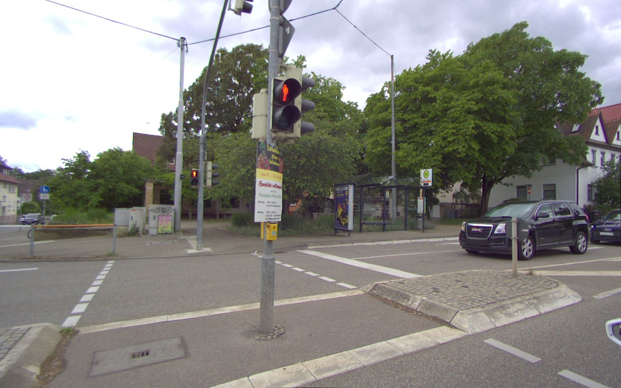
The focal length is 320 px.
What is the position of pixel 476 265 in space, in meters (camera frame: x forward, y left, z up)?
(7.58, -3.90, -1.57)

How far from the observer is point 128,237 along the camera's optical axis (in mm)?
13681

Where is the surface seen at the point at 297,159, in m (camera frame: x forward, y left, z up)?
(13.61, 0.66, 1.52)

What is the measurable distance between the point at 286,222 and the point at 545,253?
10.7m

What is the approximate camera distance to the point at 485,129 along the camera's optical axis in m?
20.1

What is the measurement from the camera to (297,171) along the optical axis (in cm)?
1520

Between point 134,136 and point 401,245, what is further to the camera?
point 134,136

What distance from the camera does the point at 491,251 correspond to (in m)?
9.90

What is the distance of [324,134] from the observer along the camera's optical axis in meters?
13.6

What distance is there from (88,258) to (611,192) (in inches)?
1469

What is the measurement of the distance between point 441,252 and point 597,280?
4148 mm

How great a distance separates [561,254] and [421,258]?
449cm

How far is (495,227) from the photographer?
9.11 metres

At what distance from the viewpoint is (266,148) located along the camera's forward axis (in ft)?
11.9

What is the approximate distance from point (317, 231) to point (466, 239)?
7.50 m

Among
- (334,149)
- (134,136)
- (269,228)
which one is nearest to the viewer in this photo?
(269,228)

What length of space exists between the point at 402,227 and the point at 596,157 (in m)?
25.7

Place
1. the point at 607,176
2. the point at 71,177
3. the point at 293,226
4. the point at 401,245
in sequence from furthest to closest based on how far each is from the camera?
the point at 607,176, the point at 71,177, the point at 293,226, the point at 401,245

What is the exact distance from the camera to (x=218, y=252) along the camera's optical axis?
1061cm

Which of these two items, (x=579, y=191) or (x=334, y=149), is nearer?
(x=334, y=149)

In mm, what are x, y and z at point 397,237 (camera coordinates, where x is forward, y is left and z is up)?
(13854, -3673, -1717)

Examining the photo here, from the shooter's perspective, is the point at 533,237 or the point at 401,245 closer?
the point at 533,237

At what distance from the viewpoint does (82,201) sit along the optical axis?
21437 millimetres
